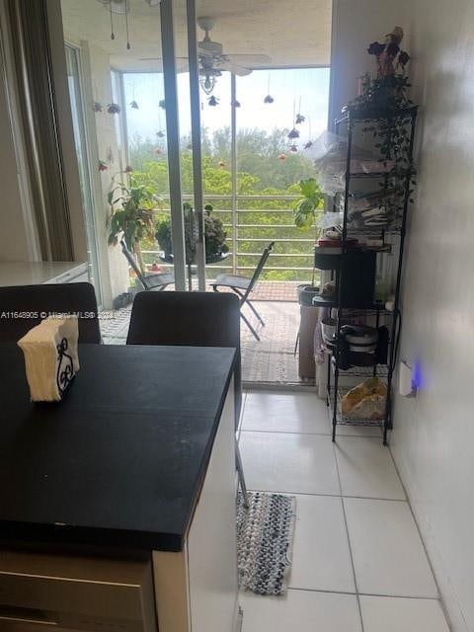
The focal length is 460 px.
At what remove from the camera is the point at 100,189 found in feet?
9.53

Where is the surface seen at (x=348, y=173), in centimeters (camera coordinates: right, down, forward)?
(51, -66, 213)

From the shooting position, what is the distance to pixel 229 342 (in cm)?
171

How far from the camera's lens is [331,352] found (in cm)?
259

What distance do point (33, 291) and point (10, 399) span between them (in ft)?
2.93

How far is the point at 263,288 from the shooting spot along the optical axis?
17.7 feet

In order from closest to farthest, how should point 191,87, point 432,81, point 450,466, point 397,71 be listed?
1. point 450,466
2. point 432,81
3. point 397,71
4. point 191,87

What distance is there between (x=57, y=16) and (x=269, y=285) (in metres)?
3.53

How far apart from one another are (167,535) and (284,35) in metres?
3.86

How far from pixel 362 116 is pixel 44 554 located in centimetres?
203

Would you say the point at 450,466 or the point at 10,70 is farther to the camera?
the point at 10,70

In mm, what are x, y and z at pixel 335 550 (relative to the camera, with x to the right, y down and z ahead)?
(379, 905, 1779)

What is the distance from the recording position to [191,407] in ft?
3.23

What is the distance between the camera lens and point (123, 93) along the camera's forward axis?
272cm

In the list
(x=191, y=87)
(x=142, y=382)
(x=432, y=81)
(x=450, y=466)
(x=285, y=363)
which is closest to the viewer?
(x=142, y=382)

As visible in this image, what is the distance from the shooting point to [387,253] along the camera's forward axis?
7.64 feet

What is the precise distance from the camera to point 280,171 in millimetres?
4676

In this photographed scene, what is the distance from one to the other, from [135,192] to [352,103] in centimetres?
140

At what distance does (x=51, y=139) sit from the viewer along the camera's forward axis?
2.63 m

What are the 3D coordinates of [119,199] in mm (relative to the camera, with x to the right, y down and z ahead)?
(-736, -730, 2900)

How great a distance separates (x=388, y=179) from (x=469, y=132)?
76 centimetres

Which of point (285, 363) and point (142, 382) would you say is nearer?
point (142, 382)

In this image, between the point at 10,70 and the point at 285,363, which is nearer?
the point at 10,70
